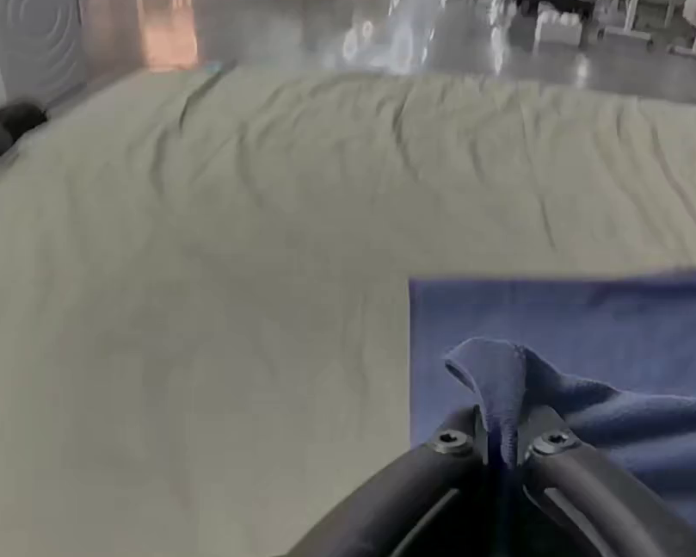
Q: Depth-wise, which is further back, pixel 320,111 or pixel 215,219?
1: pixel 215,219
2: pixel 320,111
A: 2
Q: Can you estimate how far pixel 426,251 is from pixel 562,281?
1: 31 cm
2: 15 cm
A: 2
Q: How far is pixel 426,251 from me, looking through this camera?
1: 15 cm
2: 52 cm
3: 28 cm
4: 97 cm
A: 2
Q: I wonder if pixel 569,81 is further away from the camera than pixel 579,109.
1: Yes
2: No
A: 1
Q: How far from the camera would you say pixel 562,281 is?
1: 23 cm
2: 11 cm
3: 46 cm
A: 3
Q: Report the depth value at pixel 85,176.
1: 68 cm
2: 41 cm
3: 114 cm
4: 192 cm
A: 1
